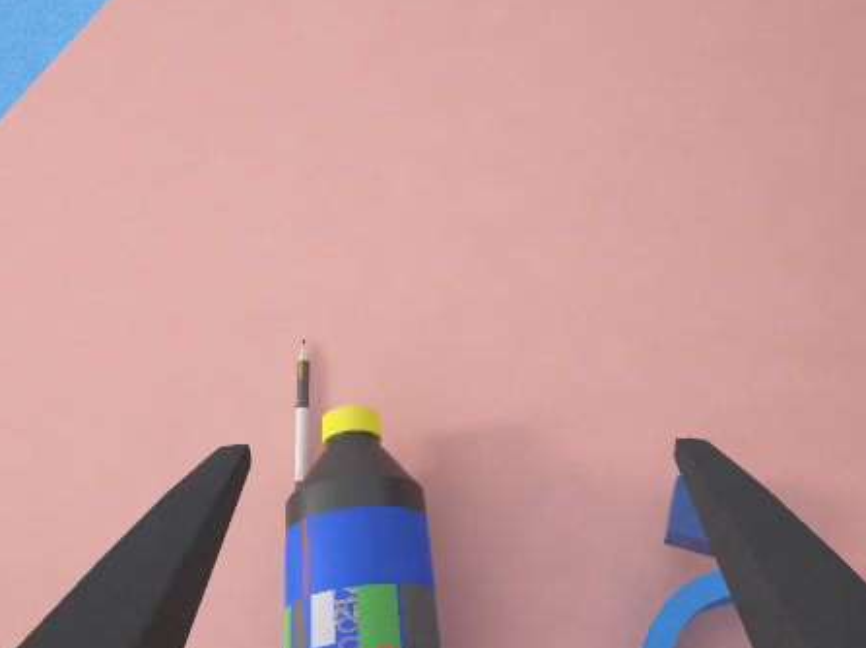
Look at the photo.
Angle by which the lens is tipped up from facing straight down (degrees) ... 32
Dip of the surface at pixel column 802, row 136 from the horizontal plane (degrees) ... 0
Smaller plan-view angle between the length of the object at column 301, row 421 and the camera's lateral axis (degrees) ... 85
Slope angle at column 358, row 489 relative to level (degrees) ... 16
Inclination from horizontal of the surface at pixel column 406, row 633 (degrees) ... 46
